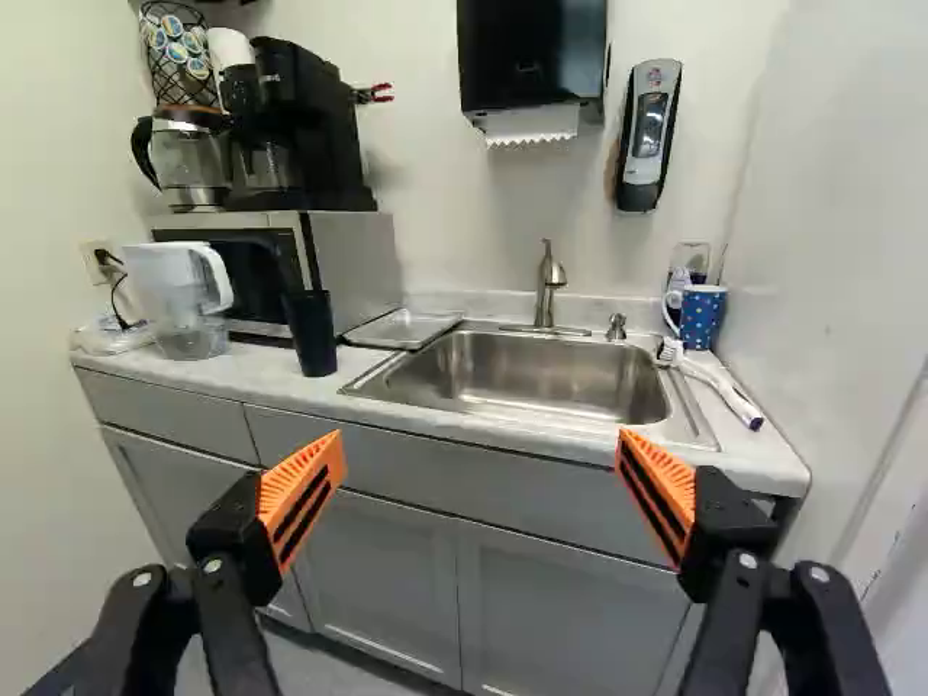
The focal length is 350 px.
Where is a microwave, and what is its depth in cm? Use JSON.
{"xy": [276, 253], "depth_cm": 78.2}
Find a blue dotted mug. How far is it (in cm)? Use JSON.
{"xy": [703, 300], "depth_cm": 76.9}
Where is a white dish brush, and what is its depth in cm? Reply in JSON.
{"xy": [672, 355], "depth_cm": 71.4}
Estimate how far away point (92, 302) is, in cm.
95.2
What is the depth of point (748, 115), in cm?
74.6
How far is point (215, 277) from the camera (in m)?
0.738
